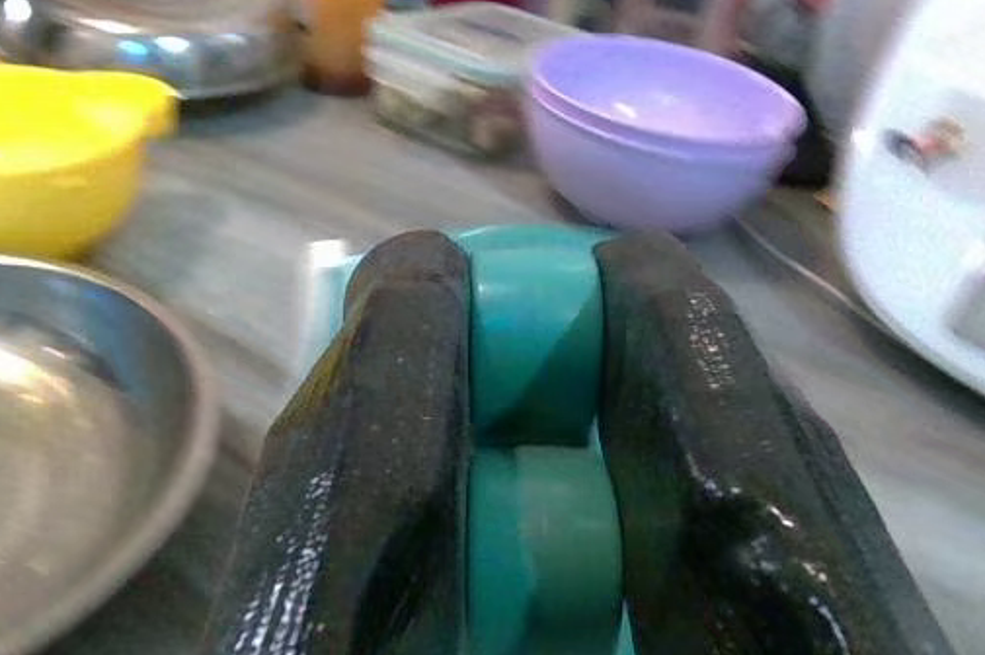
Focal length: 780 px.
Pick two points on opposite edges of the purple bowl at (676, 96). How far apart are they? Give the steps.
Physical size ≈ 14.7 cm
Edge pixels: (532, 68), (804, 122)
Size in the image = √((804 − 532)² + (122 − 68)²) = 277 px
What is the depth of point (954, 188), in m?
0.351
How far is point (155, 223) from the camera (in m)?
0.361
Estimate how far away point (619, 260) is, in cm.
8.8
